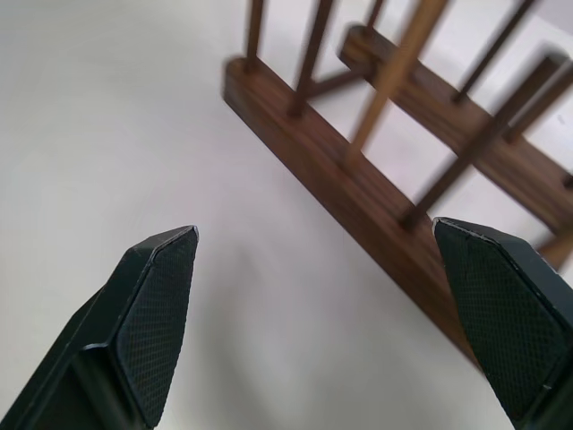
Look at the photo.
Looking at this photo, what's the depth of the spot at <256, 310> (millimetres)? about 134 mm
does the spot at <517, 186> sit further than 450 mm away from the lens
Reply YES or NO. NO
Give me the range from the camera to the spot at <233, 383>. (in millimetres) about 118 mm
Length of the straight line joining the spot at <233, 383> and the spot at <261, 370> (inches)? about 0.4 in
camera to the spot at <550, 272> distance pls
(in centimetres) about 6.6 cm
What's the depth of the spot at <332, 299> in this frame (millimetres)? about 145 mm
